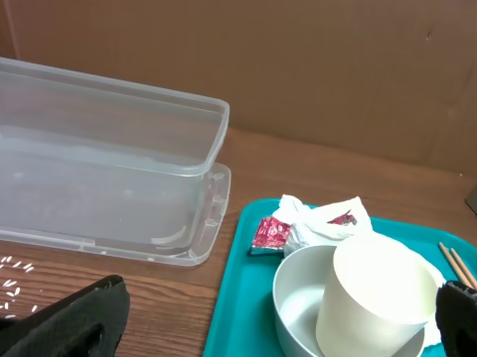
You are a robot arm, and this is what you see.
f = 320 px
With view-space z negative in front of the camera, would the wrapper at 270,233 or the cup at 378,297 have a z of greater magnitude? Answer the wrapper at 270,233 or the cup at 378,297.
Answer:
The wrapper.
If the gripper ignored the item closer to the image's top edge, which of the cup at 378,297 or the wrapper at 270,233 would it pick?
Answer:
The cup.
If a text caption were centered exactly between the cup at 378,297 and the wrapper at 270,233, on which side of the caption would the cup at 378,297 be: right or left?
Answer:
Right.
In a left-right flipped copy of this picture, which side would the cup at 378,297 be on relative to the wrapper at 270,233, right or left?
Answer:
Left.
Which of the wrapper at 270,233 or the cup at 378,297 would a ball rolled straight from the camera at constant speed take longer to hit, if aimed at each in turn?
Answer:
The wrapper.
